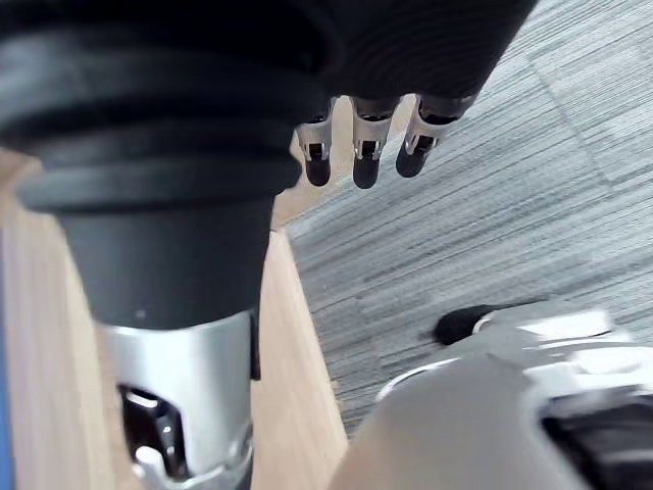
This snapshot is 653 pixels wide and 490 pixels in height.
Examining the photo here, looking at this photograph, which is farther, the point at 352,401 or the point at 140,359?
the point at 352,401

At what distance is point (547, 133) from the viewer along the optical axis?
23.01 inches

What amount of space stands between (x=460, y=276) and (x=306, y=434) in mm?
427

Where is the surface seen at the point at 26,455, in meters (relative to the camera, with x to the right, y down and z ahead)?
(-0.195, 0.134, 0.199)

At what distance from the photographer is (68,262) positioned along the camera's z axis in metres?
0.282

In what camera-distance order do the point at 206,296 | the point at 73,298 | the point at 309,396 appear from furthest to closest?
1. the point at 309,396
2. the point at 73,298
3. the point at 206,296

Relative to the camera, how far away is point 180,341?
6.3 centimetres

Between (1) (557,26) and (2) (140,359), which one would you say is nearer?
(2) (140,359)

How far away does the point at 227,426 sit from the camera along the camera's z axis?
0.237ft

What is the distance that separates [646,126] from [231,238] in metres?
0.778

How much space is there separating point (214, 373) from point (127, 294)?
2.5cm

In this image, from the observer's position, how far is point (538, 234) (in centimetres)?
55.6

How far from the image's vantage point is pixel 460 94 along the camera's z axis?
8.9cm

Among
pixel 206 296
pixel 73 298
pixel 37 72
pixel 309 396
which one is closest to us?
pixel 37 72

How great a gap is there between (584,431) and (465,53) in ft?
0.321

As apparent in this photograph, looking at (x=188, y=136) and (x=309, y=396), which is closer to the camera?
(x=188, y=136)

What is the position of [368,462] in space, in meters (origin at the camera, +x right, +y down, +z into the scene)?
(0.013, 0.053, 0.079)

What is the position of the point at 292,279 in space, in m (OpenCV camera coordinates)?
(-0.060, 0.054, 0.726)

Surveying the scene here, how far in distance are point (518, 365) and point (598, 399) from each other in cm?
2.0

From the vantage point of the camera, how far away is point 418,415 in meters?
0.086

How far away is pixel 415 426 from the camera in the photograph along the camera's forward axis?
0.083m

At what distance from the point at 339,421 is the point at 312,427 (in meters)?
0.065

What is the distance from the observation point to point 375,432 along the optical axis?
88 mm
